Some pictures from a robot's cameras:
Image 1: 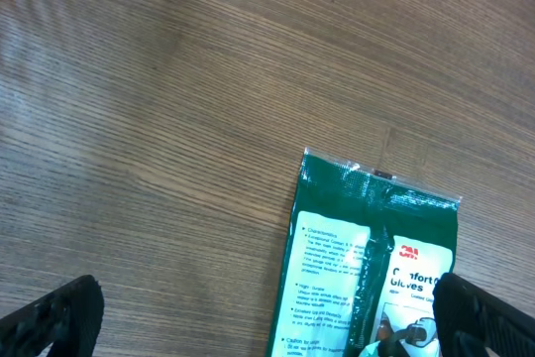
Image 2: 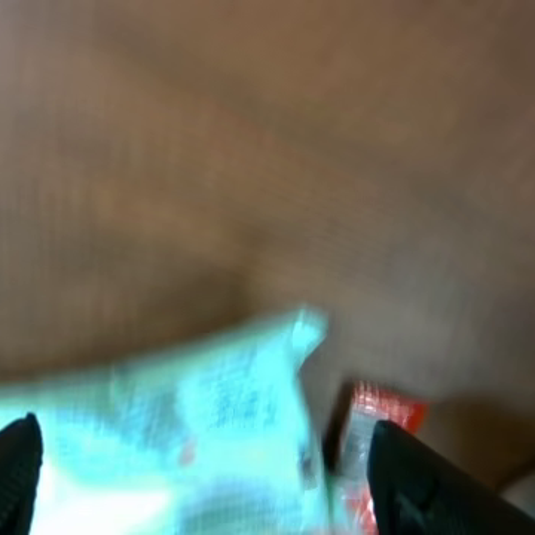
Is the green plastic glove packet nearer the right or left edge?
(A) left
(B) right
A
